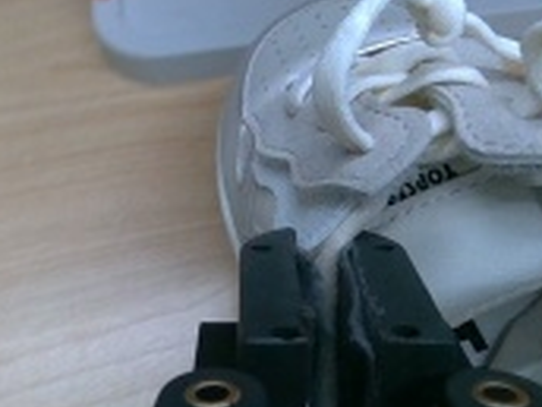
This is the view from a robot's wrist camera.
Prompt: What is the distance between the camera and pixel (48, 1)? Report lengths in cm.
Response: Depth: 24.7 cm.

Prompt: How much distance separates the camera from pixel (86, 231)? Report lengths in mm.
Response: It's 197 mm away.

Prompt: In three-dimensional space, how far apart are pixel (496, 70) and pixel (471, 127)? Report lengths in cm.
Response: It's about 2.5 cm.

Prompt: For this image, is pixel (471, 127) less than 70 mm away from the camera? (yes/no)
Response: No

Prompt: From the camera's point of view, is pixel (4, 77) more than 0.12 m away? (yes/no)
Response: Yes

